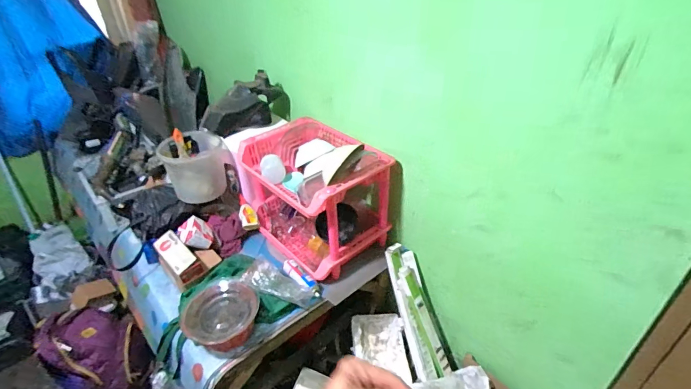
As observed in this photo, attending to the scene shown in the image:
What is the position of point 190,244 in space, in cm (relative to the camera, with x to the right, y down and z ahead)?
(-50.7, 16.3, 121.9)

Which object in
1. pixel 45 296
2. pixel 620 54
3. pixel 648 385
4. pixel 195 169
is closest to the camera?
pixel 620 54

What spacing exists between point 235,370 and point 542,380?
887mm

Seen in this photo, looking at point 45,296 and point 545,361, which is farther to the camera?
point 45,296

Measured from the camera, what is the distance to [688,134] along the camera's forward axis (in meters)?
0.626

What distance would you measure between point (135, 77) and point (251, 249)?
4.243 feet

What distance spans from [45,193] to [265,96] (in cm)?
164.7

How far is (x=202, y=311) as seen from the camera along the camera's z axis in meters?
1.041

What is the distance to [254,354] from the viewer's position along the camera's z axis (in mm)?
1043

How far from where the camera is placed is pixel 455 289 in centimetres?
121.1

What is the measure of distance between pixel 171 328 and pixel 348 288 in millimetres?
545

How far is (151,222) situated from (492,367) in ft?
4.003

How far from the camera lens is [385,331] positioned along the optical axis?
4.492 ft

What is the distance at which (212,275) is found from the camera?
1112 mm

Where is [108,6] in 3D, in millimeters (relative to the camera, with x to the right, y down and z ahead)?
(-1299, -1026, 2039)

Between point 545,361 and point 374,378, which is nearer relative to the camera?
point 374,378

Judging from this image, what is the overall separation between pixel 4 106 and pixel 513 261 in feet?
7.626

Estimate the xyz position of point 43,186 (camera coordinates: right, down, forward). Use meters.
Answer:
(-1.698, -0.044, 2.095)

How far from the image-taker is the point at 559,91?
2.869ft

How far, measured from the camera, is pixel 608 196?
750 millimetres

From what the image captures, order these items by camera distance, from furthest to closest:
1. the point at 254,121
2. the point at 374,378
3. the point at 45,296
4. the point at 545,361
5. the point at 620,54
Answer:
the point at 45,296, the point at 254,121, the point at 545,361, the point at 620,54, the point at 374,378

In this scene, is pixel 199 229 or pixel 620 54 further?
pixel 199 229

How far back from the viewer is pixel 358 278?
48.96 inches
